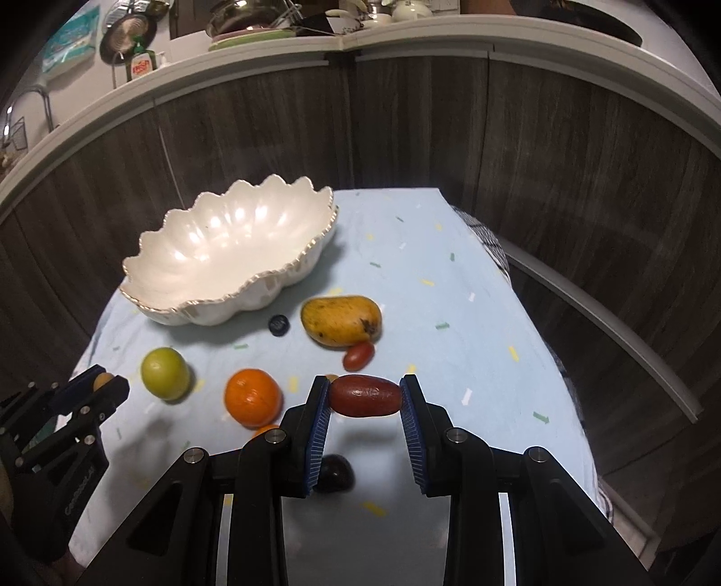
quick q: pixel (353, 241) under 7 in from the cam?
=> No.
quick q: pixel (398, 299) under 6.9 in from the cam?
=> No.
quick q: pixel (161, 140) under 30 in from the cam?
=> Yes.
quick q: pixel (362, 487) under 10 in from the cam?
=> Yes.
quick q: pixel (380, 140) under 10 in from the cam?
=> No.
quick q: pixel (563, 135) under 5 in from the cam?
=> No.
